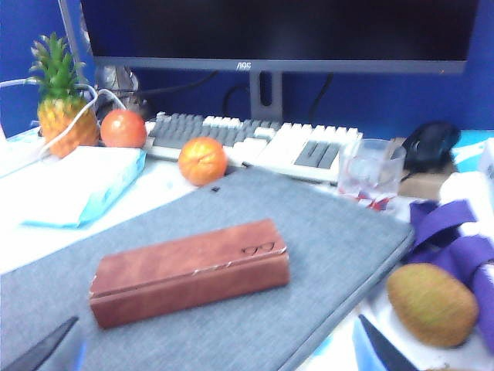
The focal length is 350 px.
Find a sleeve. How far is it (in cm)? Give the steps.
Pixel: (324, 254)
Edges: (13, 270), (390, 270)
Apparent size = 390 - 13 = 377 px
Physical size: about 37.6 cm
Depth = focal length * physical size / apparent size = 350 * 37.6 / 377 = 34.9 cm
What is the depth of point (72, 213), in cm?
45.4
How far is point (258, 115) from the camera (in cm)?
69.0
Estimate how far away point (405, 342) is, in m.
0.287
